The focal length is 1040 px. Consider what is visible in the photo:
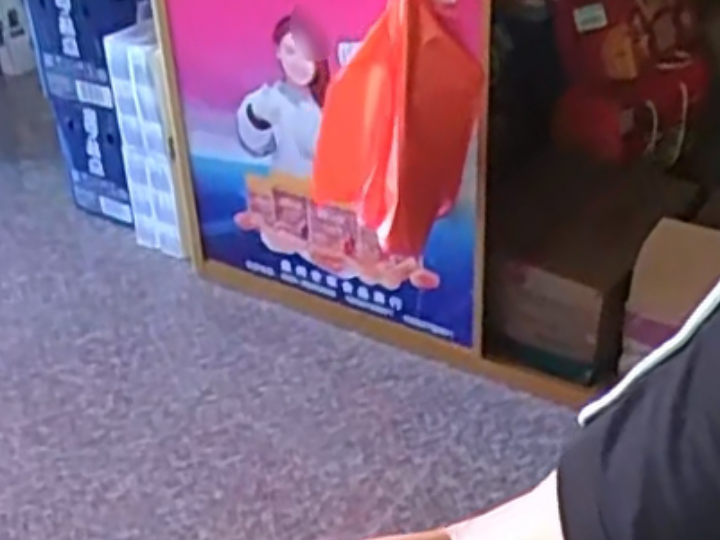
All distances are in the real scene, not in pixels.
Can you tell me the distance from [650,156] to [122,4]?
109.5 cm

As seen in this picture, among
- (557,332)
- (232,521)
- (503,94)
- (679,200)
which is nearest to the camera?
(232,521)

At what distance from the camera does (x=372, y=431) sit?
1.55 meters

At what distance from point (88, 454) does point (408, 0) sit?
2.607ft

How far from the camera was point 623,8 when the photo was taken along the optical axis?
2099 millimetres

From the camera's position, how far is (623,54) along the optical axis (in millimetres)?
2033

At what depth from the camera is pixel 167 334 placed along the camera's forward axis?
5.948 ft

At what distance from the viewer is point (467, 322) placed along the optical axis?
64.75 inches

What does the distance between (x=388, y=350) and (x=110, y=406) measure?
1.469 ft

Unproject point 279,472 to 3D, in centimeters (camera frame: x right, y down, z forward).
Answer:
(-11.3, 28.6, 148.5)

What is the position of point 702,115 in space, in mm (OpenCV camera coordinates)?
(802, -361, 2385)

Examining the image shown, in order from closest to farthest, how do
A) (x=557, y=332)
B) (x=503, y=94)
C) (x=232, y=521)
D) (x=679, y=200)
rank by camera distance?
1. (x=232, y=521)
2. (x=557, y=332)
3. (x=679, y=200)
4. (x=503, y=94)

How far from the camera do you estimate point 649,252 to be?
1.51m

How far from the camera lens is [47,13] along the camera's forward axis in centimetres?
203.5

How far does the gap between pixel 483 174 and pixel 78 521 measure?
29.96 inches

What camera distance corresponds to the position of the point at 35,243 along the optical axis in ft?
6.98

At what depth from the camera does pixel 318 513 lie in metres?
1.42

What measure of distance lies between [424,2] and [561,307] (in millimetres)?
526

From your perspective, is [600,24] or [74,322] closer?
[74,322]

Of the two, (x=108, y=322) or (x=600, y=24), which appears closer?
(x=108, y=322)

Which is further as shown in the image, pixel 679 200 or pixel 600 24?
pixel 600 24

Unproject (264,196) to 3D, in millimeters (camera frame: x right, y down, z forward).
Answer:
(-161, -125, 1781)

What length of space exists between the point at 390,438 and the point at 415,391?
0.11m
